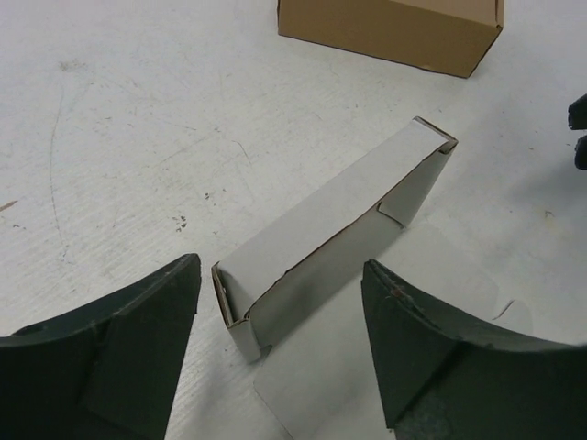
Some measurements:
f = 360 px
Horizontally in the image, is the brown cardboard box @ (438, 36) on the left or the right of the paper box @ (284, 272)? Right
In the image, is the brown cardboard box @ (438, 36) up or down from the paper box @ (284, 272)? Up
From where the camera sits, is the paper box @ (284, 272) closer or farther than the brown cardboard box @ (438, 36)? Closer
